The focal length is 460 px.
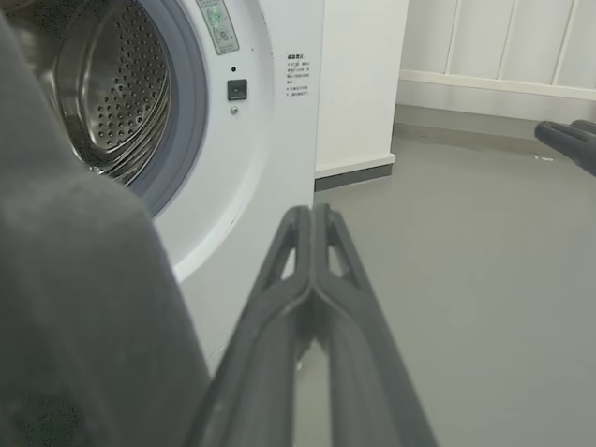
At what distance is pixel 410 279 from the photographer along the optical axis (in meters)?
1.006

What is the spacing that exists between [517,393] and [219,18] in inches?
28.30

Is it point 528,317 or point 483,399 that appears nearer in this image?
point 483,399

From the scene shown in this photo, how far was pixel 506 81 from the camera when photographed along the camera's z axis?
78.04 inches

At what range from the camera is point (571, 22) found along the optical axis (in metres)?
1.806

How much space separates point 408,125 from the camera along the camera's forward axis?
6.217 feet

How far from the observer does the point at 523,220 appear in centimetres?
124.7

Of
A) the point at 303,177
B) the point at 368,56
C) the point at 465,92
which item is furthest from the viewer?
the point at 465,92

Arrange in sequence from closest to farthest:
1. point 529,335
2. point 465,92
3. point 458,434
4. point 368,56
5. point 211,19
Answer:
point 211,19 → point 458,434 → point 529,335 → point 368,56 → point 465,92

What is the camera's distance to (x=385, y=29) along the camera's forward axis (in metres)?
1.259

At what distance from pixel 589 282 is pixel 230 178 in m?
0.893

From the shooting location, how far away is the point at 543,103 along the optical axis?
6.539 feet

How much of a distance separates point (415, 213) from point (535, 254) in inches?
12.47

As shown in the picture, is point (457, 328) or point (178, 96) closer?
point (178, 96)

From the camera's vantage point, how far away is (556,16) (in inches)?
71.25

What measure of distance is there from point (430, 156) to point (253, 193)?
118.6 cm

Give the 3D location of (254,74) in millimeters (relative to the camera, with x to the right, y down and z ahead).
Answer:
(-49, -165, 503)

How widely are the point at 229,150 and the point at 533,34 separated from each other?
1.868m

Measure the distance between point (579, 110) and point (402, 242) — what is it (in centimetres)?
140.5

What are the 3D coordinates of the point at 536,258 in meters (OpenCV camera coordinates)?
(0.574, 0.084, 1.095)

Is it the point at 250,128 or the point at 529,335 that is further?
the point at 529,335

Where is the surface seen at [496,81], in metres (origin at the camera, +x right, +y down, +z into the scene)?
(0.885, -0.638, 1.987)

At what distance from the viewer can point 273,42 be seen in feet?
1.568
